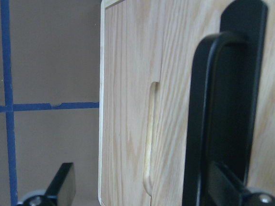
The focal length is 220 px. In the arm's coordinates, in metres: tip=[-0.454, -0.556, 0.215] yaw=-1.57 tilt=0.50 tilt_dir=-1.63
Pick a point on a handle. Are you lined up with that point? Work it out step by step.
Handle: pixel (203, 120)
Spot straight below the gripper: (68, 112)
Offset right in the picture ≈ 0.023 m
Offset up in the picture ≈ 0.040 m, ignoring height (the point only appears below the landing spot because of the viewpoint)
Picture right, in the arm's axes = (cos(yaw), sin(yaw)) = (cos(-1.57), sin(-1.57)) = (0.001, -1.000)
Picture up, in the arm's axes = (-sin(yaw), cos(yaw)) = (1.000, 0.001)
Move = offset right × picture right + offset up × picture up = 0.023 × (0.001, -1.000) + 0.040 × (1.000, 0.001) = (0.040, -0.023) m
New position = tip + move = (-0.454, -0.556) + (0.040, -0.023) = (-0.414, -0.579) m
Length of the move = √(0.040² + (-0.023)²) = 0.046 m
Lined up (within 0.02 m)? 0.046 ≥ 0.02, so no
